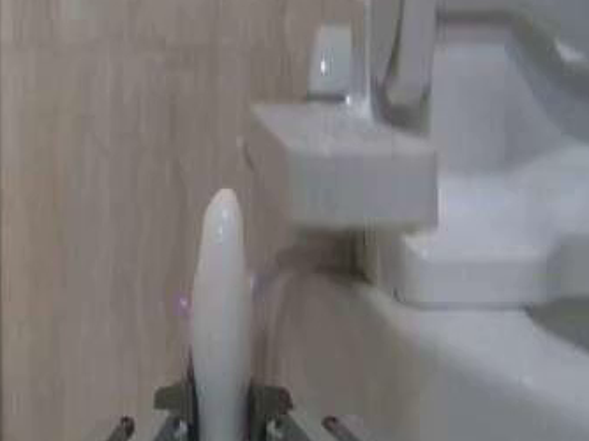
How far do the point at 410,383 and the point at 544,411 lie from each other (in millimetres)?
95

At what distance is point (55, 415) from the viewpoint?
2.017 ft

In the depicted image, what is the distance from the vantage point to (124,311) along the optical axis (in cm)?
63.5

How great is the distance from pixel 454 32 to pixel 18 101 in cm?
47.9

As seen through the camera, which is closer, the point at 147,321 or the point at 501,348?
the point at 501,348

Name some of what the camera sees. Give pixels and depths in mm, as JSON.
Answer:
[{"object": "toilet brush", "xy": [219, 304], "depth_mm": 192}]

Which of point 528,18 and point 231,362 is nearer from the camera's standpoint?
point 231,362

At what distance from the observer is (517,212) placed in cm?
40.2

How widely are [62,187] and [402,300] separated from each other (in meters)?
0.425

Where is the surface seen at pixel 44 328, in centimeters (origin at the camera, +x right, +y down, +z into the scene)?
(-28.9, 9.5, 61.7)

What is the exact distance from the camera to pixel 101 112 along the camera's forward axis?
25.36 inches

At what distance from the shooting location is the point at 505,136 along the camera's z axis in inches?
16.86

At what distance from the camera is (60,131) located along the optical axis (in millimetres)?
633

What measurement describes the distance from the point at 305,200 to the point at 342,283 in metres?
0.216

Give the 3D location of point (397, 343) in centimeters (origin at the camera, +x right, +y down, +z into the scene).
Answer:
(5.8, 5.5, 35.2)

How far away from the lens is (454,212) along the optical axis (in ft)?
1.301

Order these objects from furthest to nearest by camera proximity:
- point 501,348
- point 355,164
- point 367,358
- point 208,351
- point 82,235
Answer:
point 82,235
point 367,358
point 501,348
point 355,164
point 208,351

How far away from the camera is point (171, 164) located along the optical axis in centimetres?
65.5
